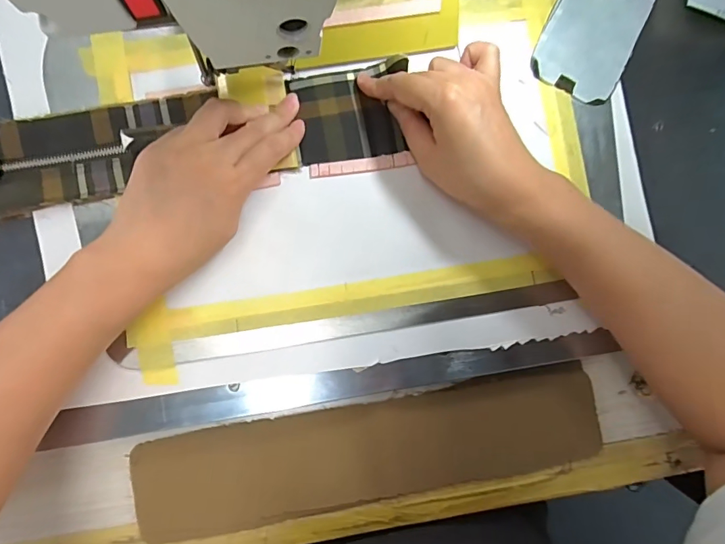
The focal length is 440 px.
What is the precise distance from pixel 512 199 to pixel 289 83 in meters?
0.19

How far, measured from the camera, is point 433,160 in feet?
1.03

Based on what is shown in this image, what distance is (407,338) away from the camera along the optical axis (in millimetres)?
333

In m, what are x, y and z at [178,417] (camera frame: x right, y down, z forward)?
(-0.139, 0.110, 0.324)

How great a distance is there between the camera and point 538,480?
35.1 centimetres

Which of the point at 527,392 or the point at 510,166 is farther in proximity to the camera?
the point at 527,392

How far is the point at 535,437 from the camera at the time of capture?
0.35 m

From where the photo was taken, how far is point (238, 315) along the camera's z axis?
0.33 m

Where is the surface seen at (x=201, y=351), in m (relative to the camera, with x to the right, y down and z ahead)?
(-0.120, 0.059, 0.321)

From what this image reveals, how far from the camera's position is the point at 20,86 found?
0.33m

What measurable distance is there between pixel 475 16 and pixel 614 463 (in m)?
0.38

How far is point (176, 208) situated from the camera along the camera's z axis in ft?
0.91

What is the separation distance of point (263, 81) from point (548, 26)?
23.4cm

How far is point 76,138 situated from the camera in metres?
0.33

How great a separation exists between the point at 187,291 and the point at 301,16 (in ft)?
0.67

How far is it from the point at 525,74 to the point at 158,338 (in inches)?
13.87

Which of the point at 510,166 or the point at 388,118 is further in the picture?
the point at 388,118

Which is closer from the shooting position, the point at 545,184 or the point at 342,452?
the point at 545,184

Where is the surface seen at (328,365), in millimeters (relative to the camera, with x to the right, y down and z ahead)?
(-26, 72, 331)

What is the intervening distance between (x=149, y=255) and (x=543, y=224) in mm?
256

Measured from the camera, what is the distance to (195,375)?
1.048 ft
